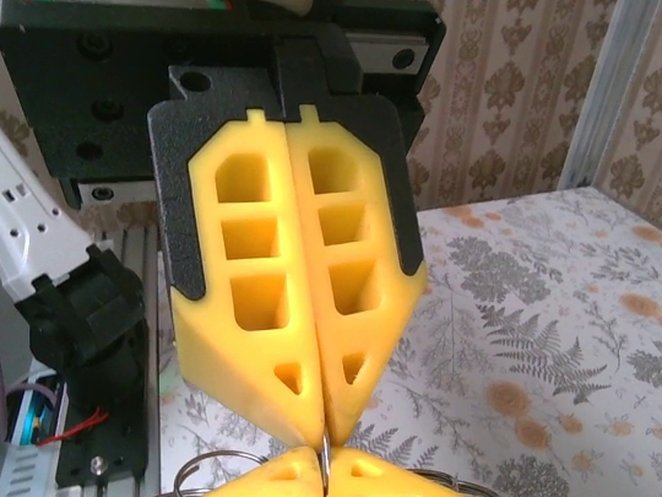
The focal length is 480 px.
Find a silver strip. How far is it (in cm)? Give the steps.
Position in the image: (614, 87)
Endpoints: (589, 85), (624, 98)
Size in pixels = sqrt((624 - 589)^2 + (98 - 85)^2) = 37 px
Real size ≈ 5.7 cm
Depth = focal length * real size / size in pixels = 480 * 5.7 / 37 = 73.9 cm
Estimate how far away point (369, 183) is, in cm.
9.7
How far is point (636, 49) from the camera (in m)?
0.711
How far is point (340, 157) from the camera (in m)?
0.098
